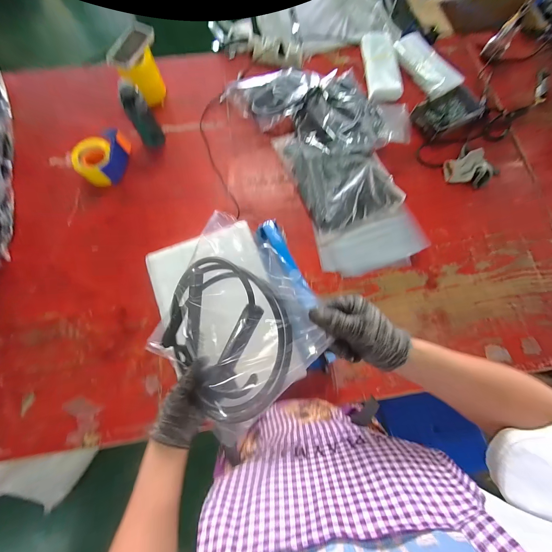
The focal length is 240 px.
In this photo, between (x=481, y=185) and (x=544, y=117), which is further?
(x=544, y=117)

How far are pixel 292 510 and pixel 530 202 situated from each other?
1008mm

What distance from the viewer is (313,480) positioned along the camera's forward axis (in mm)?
256

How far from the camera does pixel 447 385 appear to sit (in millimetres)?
293

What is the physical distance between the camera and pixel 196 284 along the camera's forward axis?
1.232 feet

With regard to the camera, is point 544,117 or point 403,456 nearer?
point 403,456

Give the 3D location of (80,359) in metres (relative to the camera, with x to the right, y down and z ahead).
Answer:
(-0.508, 0.217, 0.631)

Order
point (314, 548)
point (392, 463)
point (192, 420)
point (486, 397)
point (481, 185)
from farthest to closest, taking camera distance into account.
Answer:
point (481, 185) → point (192, 420) → point (486, 397) → point (392, 463) → point (314, 548)

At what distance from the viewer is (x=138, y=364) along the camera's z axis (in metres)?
0.62

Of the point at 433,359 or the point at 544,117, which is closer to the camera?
the point at 433,359

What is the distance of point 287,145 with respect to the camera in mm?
785

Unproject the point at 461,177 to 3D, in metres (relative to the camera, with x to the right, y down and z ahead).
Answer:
(0.573, -0.306, 0.751)

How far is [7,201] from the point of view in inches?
28.97

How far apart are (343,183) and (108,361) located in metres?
0.80

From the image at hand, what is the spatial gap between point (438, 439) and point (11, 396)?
1214 millimetres

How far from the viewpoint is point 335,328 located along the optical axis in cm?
26.4

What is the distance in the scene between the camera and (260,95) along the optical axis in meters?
0.78

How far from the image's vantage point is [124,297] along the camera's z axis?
2.234ft

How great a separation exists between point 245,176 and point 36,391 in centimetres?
80.5

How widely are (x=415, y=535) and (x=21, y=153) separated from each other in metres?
1.27

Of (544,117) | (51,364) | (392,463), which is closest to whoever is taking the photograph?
(392,463)

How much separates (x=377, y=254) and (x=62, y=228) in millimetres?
934

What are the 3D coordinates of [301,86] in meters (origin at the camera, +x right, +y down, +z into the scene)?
(0.080, -0.598, 0.767)
